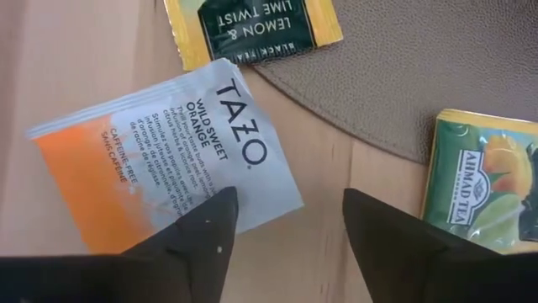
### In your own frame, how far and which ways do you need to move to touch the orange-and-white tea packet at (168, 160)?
4.7 centimetres to the left, 1.8 centimetres up and 0.3 centimetres back.

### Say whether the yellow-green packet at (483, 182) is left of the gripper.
Nope.

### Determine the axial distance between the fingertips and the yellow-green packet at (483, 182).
Close to 0.5 centimetres.

